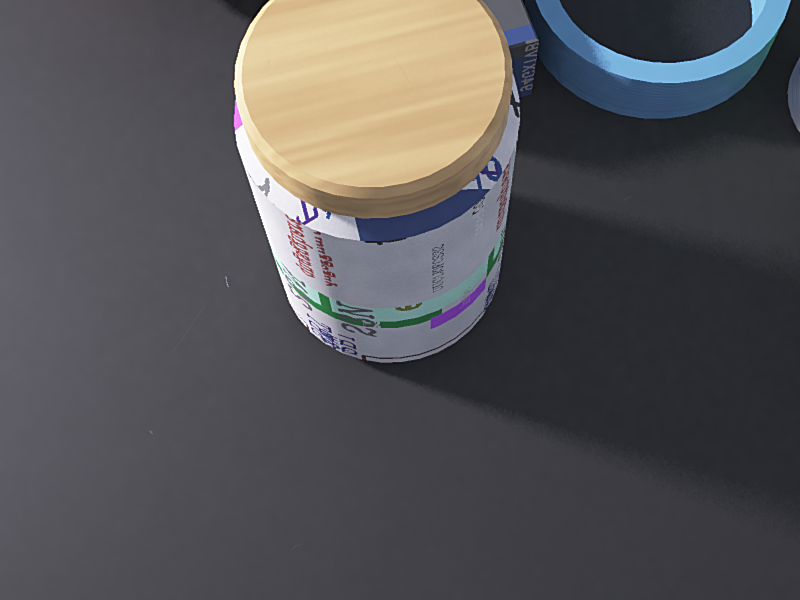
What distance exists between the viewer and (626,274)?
0.397 meters

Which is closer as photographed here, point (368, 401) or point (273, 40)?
point (273, 40)

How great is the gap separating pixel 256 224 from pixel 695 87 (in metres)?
0.158

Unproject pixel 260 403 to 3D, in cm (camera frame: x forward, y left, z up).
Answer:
(38.4, 4.6, -3.4)

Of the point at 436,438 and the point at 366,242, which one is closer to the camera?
the point at 366,242

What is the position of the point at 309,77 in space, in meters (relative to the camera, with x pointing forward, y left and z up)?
(0.284, 0.022, 0.054)

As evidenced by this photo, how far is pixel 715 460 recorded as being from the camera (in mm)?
373

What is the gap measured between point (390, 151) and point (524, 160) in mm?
145

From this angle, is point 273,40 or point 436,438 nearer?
point 273,40

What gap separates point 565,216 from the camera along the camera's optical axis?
15.96 inches

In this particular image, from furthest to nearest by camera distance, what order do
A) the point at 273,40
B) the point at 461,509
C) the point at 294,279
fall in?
the point at 461,509 > the point at 294,279 > the point at 273,40

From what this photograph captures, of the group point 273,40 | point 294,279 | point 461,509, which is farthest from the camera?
point 461,509

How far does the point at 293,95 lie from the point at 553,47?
15.6 cm

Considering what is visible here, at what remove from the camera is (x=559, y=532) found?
0.367m

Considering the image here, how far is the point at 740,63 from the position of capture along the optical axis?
0.397 metres

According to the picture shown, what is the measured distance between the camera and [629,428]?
37.8cm

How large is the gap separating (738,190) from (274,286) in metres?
0.164

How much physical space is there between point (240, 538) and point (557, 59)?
0.197m

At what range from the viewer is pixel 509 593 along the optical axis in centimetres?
36.1

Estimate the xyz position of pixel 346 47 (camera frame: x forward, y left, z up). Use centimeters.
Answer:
(28.7, 1.3, 6.2)

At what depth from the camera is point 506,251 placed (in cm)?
40.1

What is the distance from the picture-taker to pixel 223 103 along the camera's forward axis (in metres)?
0.425

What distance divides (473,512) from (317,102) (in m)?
0.151
